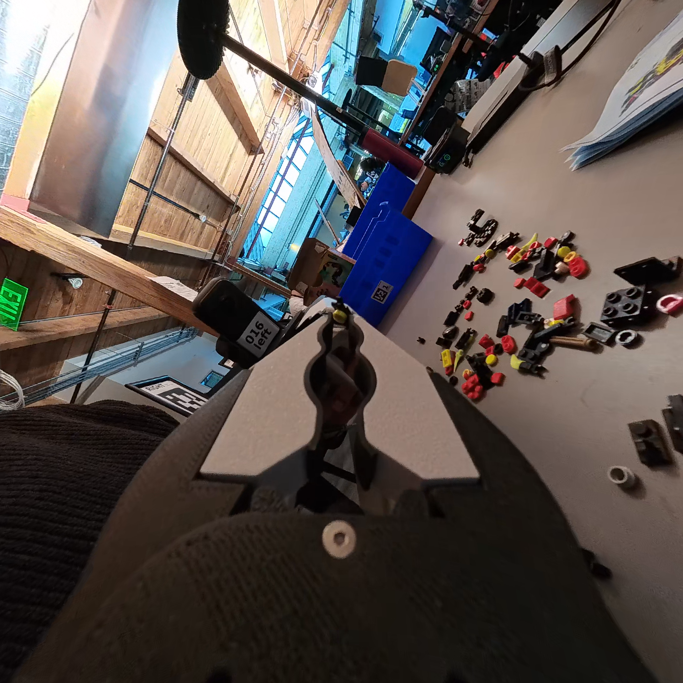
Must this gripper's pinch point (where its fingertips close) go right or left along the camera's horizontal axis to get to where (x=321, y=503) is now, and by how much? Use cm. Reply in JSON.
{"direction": "left", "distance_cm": 2.2}

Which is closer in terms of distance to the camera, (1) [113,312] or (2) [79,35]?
(2) [79,35]

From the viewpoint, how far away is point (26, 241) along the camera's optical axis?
5.997 feet

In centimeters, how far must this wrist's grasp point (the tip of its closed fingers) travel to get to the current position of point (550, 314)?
13.9

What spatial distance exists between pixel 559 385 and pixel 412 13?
6.968 meters

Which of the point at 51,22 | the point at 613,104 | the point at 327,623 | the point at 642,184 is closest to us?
the point at 327,623

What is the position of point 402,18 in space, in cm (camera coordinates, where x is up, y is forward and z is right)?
(541.9, 481.0, 103.0)

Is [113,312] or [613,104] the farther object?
[113,312]

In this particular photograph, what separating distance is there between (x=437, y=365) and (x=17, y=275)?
391.4 cm

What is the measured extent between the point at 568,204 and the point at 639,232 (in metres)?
0.079

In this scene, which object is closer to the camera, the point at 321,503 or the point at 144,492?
the point at 144,492

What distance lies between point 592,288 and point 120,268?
238.2 centimetres

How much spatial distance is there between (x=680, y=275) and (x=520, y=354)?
7.8 centimetres

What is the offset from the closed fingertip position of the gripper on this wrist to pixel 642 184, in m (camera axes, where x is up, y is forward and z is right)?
(0.077, 0.014, 0.175)

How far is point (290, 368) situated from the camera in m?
0.096

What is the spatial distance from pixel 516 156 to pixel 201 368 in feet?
17.264

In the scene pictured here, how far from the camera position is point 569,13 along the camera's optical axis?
406 mm

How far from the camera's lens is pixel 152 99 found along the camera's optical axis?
87.12 inches

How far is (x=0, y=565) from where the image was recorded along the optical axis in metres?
0.156

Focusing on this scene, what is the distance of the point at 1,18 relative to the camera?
140.3cm

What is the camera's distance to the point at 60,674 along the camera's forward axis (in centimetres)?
3.8

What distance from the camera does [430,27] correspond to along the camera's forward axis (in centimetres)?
441.9

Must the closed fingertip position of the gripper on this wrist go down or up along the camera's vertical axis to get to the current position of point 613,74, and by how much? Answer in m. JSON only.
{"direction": "up", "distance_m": 0.212}

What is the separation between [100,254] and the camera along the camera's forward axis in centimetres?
191.3

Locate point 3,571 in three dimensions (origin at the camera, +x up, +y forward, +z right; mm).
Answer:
(-124, 154, -182)

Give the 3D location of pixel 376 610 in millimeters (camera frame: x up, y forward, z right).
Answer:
(-40, 42, 5)

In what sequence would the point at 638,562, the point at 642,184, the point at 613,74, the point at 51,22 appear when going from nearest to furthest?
the point at 638,562, the point at 642,184, the point at 613,74, the point at 51,22
